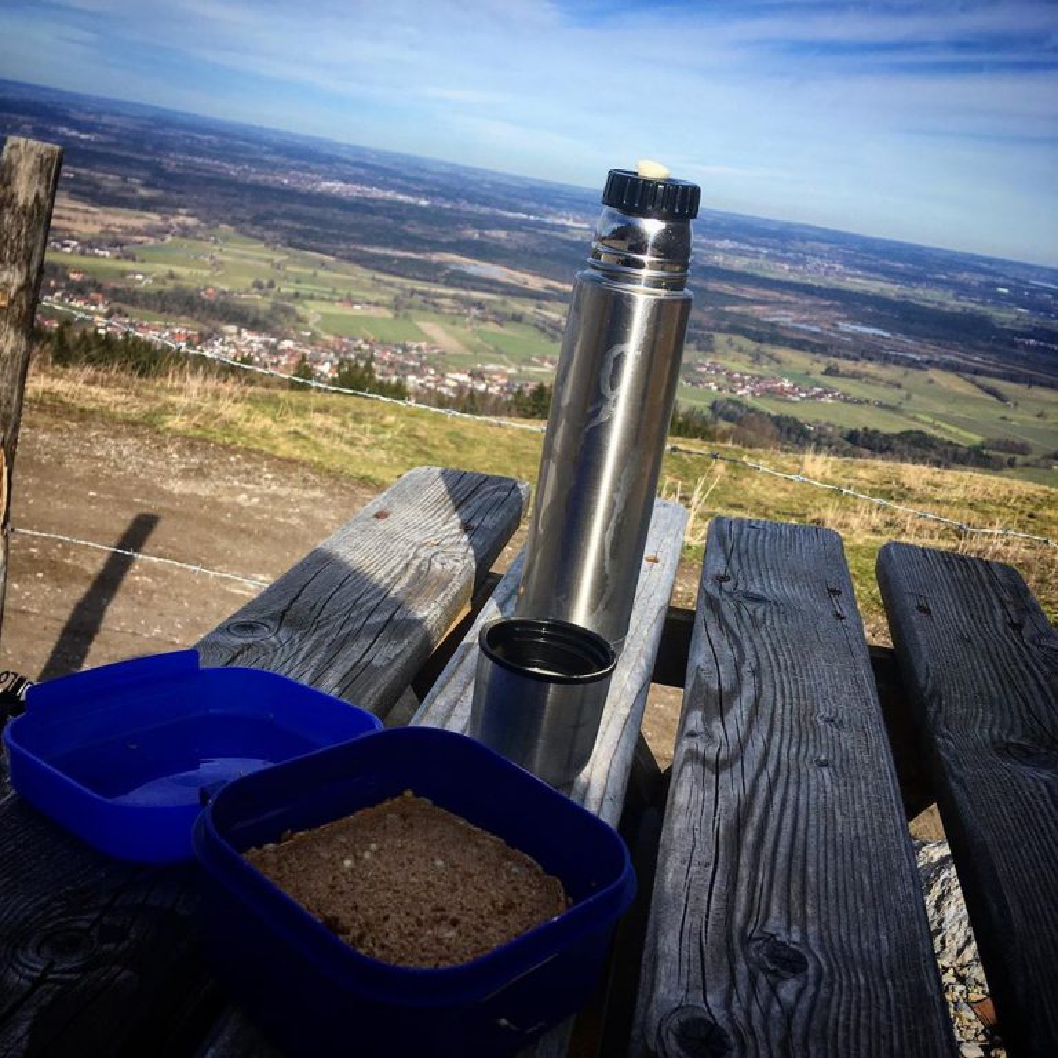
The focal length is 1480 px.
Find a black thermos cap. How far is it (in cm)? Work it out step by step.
Pixel: (650, 196)
Edges: (604, 189), (697, 204)
Apparent span = √((697 − 604)² + (204 − 189)²) = 94 px
True span ≈ 5.0 cm
Distance from the camera = focal length × true span / apparent span = 1480 × 5.0 / 94 = 78.7 cm
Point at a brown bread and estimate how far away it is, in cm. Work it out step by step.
Pixel: (412, 882)
Edges: (247, 857), (564, 907)
Apparent span = √((564 − 247)² + (907 − 857)²) = 321 px
True span ≈ 13.7 cm
Distance from the camera = focal length × true span / apparent span = 1480 × 13.7 / 321 = 63.2 cm
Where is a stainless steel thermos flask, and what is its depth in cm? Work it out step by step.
Pixel: (610, 409)
Edges: (573, 620), (652, 178)
Apparent span = √((652 − 573)² + (620 − 178)²) = 449 px
True span ≈ 24.9 cm
Distance from the camera = focal length × true span / apparent span = 1480 × 24.9 / 449 = 82.1 cm
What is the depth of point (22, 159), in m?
1.011
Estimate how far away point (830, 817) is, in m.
0.760
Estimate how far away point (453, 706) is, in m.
0.822
